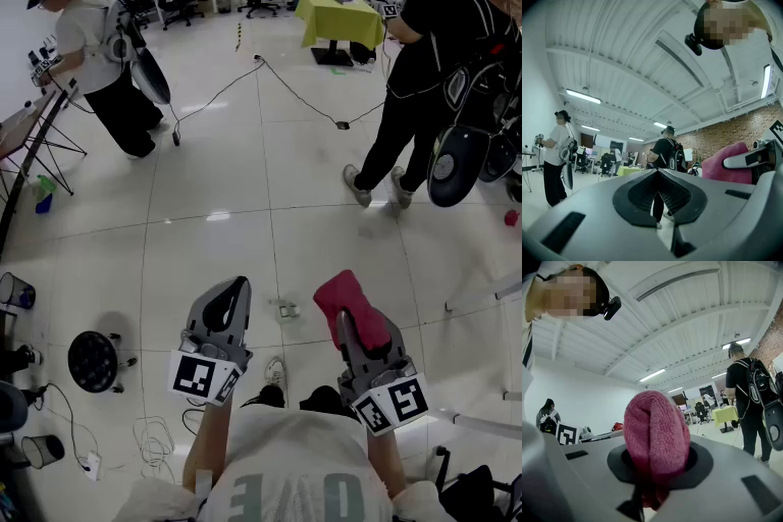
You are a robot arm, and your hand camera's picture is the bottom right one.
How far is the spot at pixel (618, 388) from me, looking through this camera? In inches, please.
121.8 in.
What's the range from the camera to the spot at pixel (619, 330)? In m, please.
1.448 m.
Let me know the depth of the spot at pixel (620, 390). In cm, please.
315.9 cm.
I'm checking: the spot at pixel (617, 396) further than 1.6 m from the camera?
Yes.
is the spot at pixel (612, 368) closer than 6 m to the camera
Yes.
